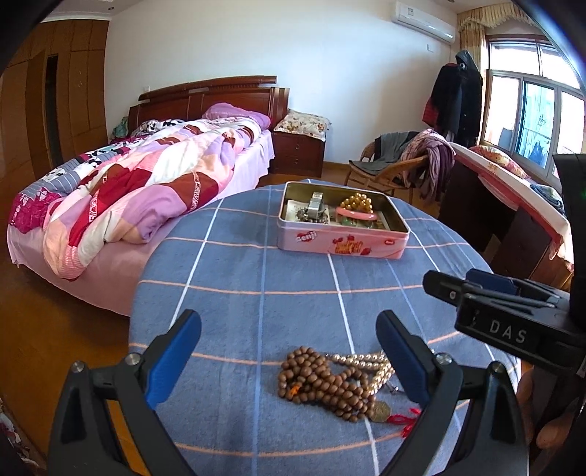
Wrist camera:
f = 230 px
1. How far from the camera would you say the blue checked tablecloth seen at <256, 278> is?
~0.27 m
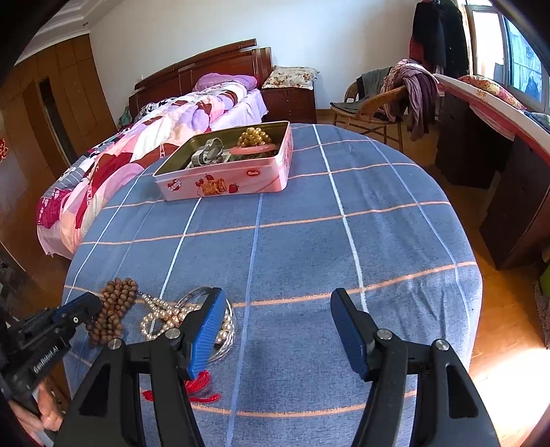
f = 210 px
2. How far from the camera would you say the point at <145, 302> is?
~0.17 m
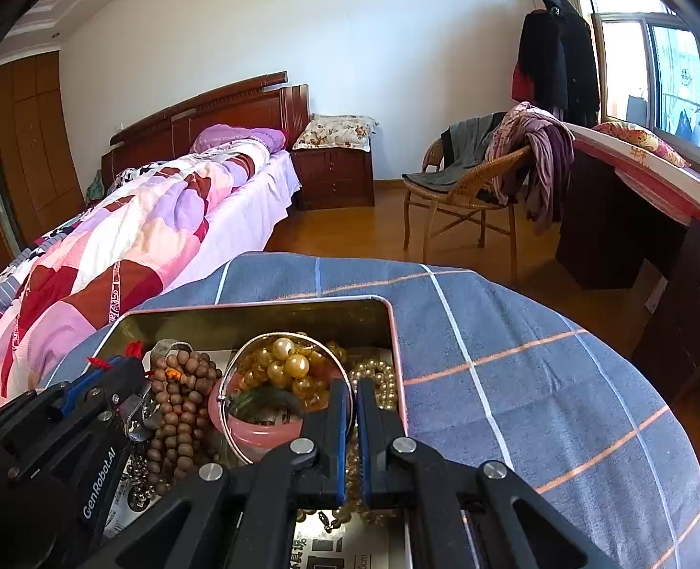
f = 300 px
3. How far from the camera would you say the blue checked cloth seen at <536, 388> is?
~0.14 m
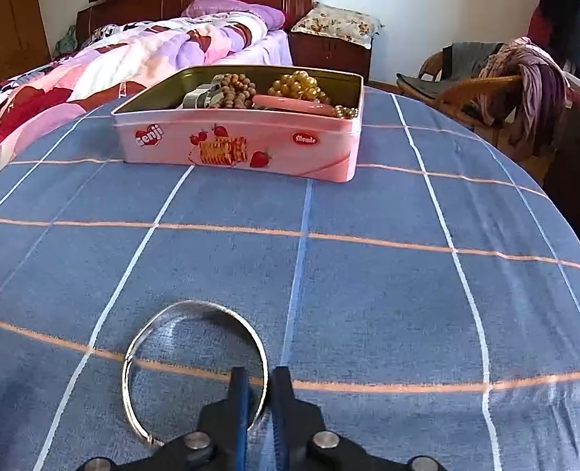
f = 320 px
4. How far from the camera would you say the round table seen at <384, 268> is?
~0.17 m
